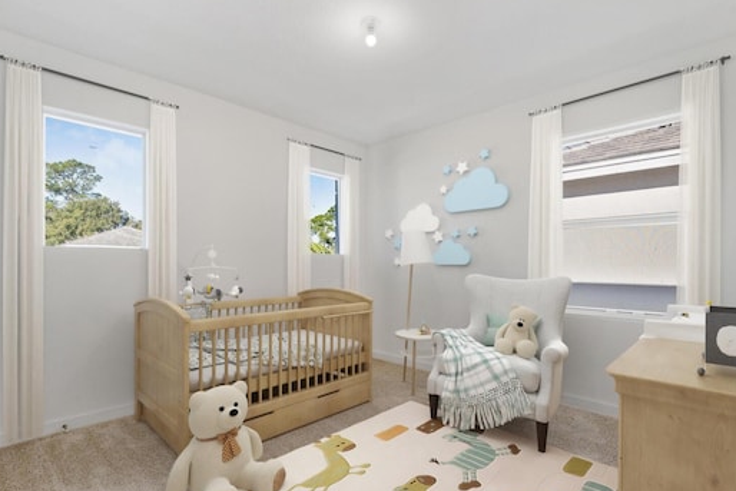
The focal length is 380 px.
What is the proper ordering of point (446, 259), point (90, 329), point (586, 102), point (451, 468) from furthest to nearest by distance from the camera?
point (446, 259) → point (586, 102) → point (90, 329) → point (451, 468)

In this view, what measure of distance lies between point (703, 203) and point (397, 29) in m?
2.22

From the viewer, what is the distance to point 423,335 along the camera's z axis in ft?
10.1

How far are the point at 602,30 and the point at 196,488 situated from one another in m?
3.38

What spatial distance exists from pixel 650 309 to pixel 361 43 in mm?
2753

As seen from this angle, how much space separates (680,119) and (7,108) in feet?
14.1

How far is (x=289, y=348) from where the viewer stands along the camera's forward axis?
99.0 inches

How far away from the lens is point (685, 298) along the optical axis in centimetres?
246

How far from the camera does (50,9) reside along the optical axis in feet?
7.09

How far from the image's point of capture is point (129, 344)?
2.71 metres

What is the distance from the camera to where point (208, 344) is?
2671 millimetres

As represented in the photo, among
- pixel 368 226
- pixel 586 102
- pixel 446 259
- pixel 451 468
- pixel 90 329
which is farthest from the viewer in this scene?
pixel 368 226

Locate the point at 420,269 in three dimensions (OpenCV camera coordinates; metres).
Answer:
(0.56, 0.27, 4.07)

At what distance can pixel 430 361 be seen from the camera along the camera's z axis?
3918 mm

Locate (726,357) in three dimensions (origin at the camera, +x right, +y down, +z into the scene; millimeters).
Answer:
(1109, 348, 1169)

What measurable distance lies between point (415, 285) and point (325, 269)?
1.00 meters

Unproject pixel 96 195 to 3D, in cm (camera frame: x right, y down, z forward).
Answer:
(-197, -36, 272)

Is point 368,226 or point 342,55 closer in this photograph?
point 342,55

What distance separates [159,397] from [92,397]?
0.66 metres

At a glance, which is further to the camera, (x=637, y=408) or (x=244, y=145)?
(x=244, y=145)

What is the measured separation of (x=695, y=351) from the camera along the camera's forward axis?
1.42m

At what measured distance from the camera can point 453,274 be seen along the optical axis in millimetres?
3782

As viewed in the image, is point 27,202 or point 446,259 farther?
point 446,259
